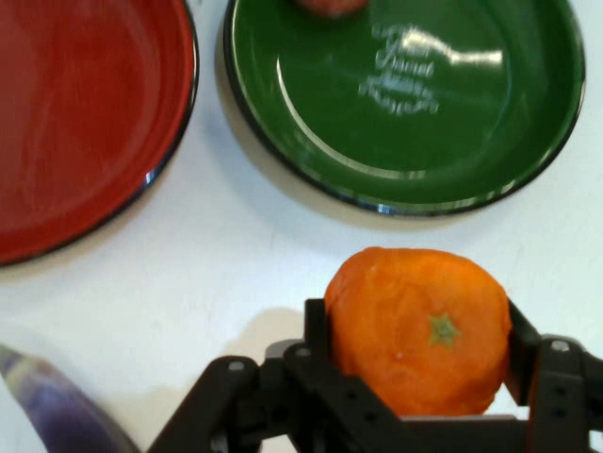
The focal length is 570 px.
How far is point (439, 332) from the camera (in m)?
0.148
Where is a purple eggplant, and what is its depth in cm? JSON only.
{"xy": [53, 411], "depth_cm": 28.6}
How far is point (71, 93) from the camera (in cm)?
35.2
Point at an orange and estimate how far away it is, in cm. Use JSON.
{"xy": [416, 329], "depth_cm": 14.8}
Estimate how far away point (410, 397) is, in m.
0.140
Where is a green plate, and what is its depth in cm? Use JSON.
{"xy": [490, 142], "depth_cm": 37.2}
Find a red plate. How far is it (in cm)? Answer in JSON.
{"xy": [85, 123], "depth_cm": 34.8}
